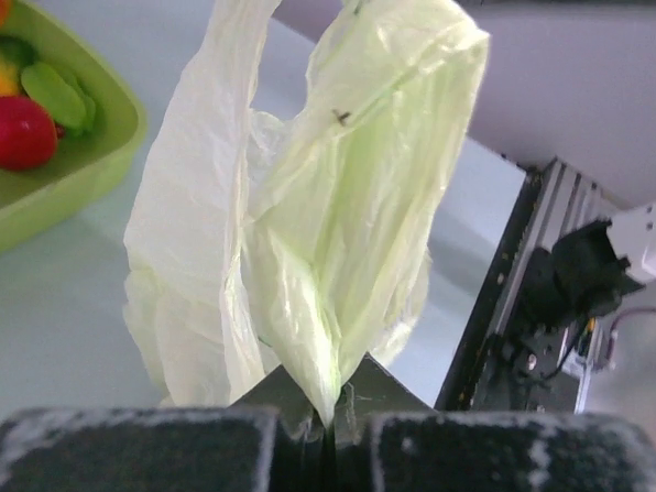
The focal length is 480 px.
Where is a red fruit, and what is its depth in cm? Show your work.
Position in the image: (9, 123)
Endpoints: (11, 96), (11, 170)
Size in the image = 170 - 96 = 74 px
Physical size ≈ 7.0 cm
Distance from the camera = focal length · physical size / size in the image = 480 · 7.0 / 74 = 45.4 cm
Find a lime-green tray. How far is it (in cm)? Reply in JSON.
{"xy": [18, 203], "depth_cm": 39.5}
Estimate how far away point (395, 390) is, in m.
0.087
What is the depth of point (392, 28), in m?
0.063
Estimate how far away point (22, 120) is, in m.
0.449
